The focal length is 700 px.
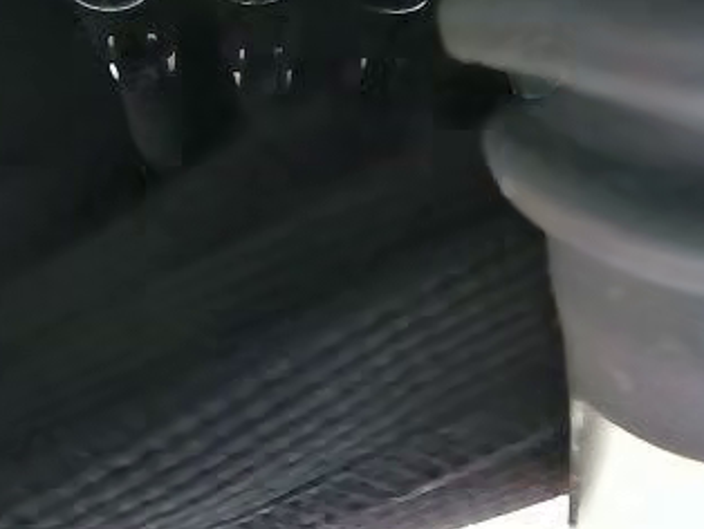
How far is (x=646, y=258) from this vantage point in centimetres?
5.3

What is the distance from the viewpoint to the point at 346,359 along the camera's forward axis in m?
0.080

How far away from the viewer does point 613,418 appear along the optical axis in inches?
2.54

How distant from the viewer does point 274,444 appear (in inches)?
3.21

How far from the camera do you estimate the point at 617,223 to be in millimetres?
53

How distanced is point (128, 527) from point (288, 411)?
2.5 cm

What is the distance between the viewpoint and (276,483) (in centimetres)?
8.4

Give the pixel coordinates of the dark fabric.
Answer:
[23,478]

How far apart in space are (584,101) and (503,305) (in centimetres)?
2.9

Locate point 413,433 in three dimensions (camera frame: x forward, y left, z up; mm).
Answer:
(84, -7, -21)

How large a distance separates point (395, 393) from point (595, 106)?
1.61 inches

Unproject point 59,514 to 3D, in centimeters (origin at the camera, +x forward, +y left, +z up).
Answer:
(8.1, 3.6, -3.0)

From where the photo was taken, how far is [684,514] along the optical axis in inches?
2.53

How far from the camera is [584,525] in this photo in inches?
2.86
